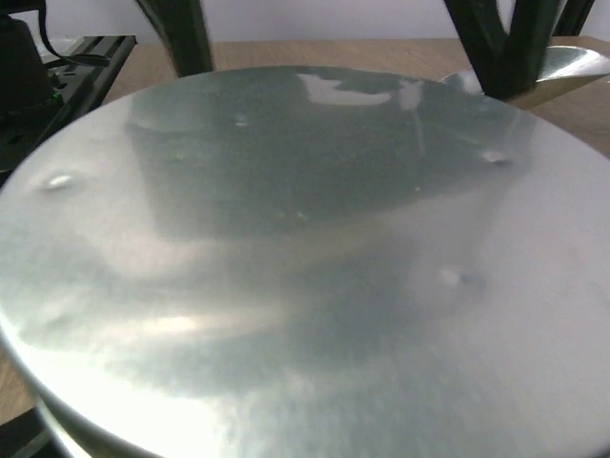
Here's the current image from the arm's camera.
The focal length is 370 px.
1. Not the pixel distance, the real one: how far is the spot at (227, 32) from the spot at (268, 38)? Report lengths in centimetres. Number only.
6.2
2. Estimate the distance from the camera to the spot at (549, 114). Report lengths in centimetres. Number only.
33.6
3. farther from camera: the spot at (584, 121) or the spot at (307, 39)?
spot at (307, 39)
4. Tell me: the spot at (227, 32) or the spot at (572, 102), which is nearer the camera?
spot at (572, 102)
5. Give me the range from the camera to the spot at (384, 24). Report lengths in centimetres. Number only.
58.9
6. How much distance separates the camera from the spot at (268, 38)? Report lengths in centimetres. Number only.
56.7
